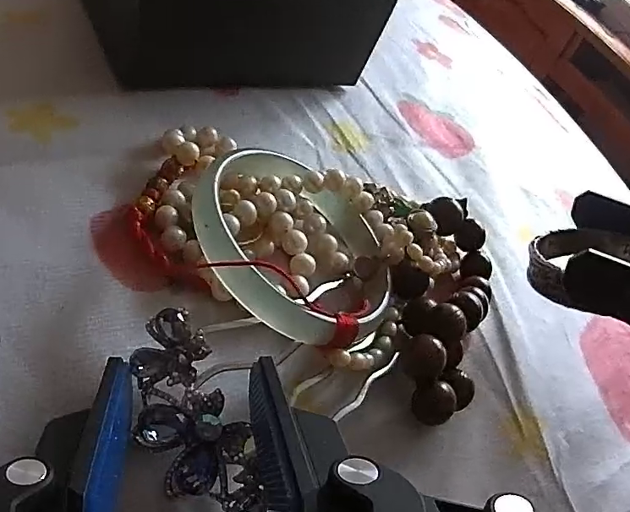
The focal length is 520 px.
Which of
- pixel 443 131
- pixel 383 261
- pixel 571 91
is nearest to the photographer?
pixel 383 261

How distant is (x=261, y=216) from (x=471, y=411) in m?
0.096

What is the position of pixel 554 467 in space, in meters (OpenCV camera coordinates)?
(0.093, 0.076, 0.167)

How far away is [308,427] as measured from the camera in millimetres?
96

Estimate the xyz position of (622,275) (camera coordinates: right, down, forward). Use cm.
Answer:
(10.2, 0.6, 14.8)

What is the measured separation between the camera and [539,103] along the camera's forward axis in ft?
1.296

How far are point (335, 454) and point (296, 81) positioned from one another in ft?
0.610

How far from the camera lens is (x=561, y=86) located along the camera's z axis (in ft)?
4.045

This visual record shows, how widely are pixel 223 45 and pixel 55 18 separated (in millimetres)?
93

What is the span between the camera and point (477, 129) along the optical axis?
302mm

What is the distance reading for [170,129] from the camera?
17.5cm

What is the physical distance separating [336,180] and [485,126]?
0.587 feet

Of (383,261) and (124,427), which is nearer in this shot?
(124,427)

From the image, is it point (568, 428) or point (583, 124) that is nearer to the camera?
point (568, 428)

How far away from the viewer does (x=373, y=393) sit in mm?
154

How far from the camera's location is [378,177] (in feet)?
0.736

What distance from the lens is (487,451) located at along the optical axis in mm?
159

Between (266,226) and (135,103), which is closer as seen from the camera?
(266,226)

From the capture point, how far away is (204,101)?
0.683ft

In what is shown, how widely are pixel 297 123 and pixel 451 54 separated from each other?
0.693 ft

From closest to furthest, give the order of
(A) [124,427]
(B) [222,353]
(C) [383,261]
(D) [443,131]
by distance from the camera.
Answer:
(A) [124,427]
(B) [222,353]
(C) [383,261]
(D) [443,131]

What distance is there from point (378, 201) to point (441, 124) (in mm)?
120

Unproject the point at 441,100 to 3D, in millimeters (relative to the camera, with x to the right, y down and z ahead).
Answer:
(81, -94, 306)
